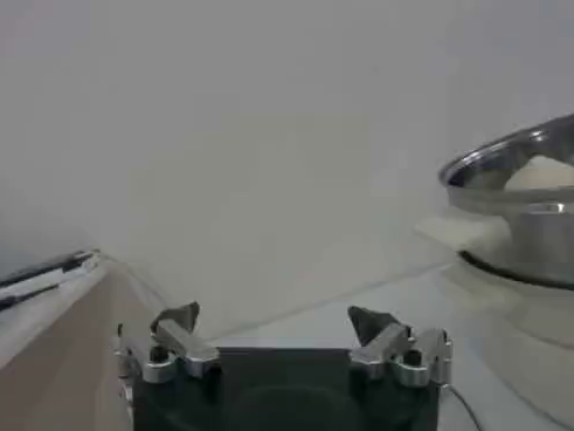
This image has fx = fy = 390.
### Please tell me the depth of point x=242, y=274 as seen from the camera. [inches] No need to be exact.
About 28in.

### Please tell me the depth of point x=420, y=70 as seen from the camera. [inches] No need to be exact.
About 25in.

### Please tell me the depth of point x=298, y=136 as seen from the camera. [inches] No need to be exact.
About 26in.

### Please tell me the depth of point x=567, y=93 as seen from the camera. [inches] No need to be exact.
About 26in.

### Please tell me the depth of point x=241, y=207 as seen from the camera. [inches] No need to be exact.
About 27in.

### Please tell me the depth of point x=412, y=267 as seen from the camera. [inches] No need to be exact.
About 28in.

### Please determine how far apart point x=351, y=333 and point x=412, y=267 are. [inches] No need to be exact.
About 7in.

